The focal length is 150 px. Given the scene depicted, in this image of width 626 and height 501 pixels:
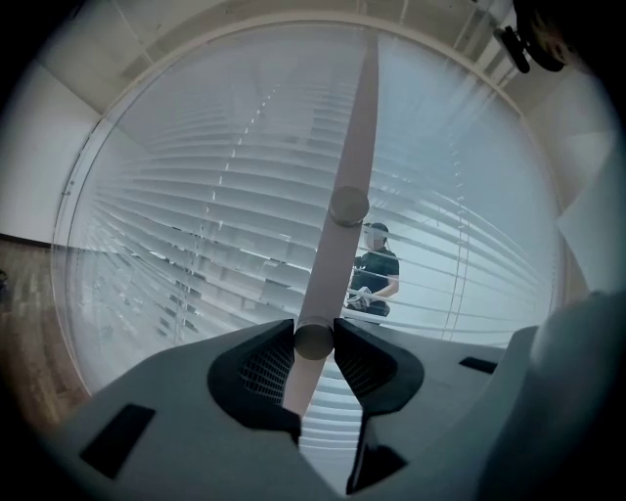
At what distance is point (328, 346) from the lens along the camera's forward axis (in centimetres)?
9.0

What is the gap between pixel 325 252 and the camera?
0.104 m

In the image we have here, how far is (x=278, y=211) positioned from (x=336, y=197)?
0.217 feet

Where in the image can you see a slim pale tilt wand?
[347,165]

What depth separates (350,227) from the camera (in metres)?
0.105

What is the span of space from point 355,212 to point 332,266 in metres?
0.042

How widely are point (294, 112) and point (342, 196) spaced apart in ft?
0.526

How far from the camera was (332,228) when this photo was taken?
106 mm

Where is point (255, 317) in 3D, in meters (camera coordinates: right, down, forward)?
(-0.058, 0.069, 0.136)

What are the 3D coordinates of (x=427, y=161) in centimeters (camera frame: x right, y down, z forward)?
(15.4, -11.7, 15.1)

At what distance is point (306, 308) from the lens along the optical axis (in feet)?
0.331

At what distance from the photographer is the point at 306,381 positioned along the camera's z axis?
98 millimetres

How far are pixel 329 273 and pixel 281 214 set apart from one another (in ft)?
0.256

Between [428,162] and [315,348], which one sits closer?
[315,348]

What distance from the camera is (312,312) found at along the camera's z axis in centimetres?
10.1

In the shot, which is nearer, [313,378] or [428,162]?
[313,378]

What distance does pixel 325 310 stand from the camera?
0.101 metres
